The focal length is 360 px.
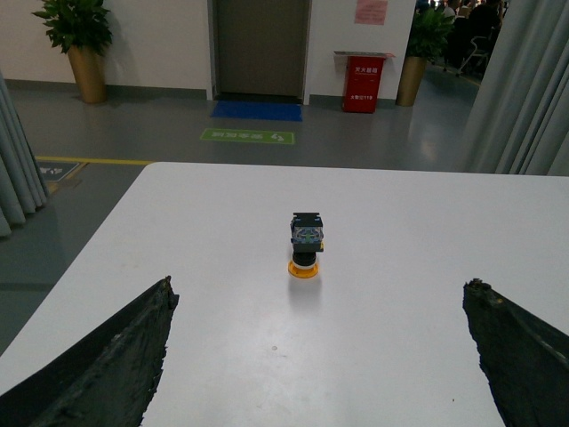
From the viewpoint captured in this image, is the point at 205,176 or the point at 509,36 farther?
the point at 509,36

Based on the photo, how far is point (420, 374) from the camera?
312 mm

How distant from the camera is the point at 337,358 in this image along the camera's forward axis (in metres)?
0.323

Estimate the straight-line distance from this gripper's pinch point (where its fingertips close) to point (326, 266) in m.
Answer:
0.344

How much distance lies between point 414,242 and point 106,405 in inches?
19.04

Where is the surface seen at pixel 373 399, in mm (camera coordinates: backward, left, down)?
(-289, -74, 149)

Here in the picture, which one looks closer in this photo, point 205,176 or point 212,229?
point 212,229

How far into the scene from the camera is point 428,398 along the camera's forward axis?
0.958 feet

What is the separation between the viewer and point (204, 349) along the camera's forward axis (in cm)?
32.4

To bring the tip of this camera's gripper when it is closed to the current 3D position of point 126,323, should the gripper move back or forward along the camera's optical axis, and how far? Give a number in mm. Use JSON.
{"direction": "back", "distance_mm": 24}

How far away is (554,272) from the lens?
1.503ft

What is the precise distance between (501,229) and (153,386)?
0.587 m

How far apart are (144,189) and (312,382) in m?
0.436

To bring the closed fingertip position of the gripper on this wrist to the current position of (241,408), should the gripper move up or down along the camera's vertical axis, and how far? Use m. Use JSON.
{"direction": "down", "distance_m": 0.127}

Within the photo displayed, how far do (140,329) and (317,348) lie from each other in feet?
0.912

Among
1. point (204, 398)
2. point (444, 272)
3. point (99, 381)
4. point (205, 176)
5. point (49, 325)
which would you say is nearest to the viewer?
point (99, 381)

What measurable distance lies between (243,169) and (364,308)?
1.290ft

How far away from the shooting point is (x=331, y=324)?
359 mm

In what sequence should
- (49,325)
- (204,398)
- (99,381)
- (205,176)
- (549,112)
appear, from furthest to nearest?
(549,112) > (205,176) > (49,325) > (204,398) > (99,381)

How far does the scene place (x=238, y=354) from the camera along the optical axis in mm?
321

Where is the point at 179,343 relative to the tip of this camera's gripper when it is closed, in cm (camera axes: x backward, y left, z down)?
(-22.6, 10.6, 9.4)

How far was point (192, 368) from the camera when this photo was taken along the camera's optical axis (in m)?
0.305

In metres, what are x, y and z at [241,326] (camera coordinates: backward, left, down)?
(-0.349, 0.042, 0.106)

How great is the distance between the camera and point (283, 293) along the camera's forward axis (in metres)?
0.395

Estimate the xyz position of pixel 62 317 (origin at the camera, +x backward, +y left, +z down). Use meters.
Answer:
(-0.352, 0.222, 0.099)

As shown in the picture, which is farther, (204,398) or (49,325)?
(49,325)

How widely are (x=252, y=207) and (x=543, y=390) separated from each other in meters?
0.500
